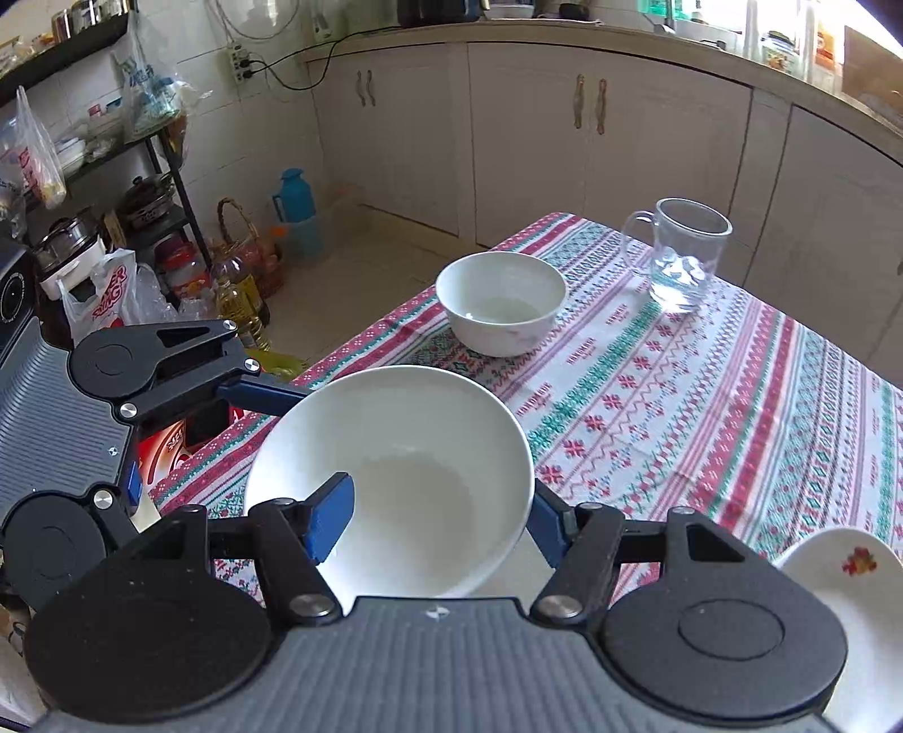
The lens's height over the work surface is 24 cm.
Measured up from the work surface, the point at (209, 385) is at 14 cm.
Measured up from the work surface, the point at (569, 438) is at 0 cm.
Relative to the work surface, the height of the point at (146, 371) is 16 cm.
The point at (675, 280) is 4 cm above the work surface.
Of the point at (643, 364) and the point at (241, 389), the point at (241, 389) is higher.
